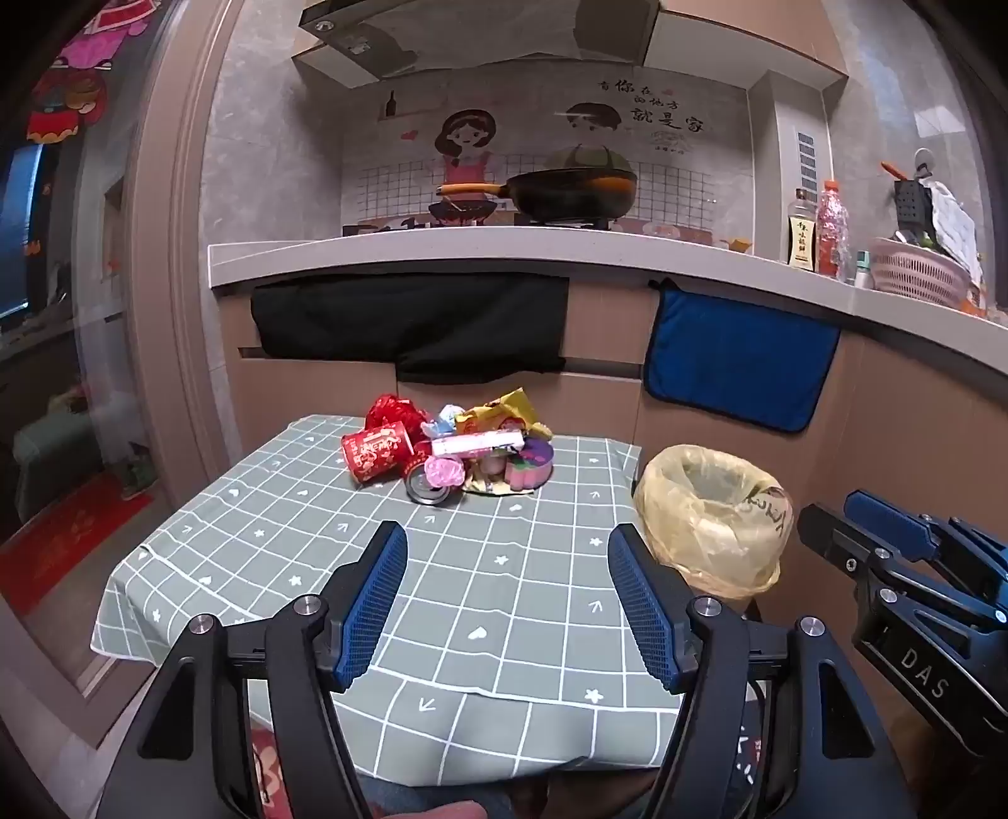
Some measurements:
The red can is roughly 5.7cm across.
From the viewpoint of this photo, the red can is 47.3cm away.
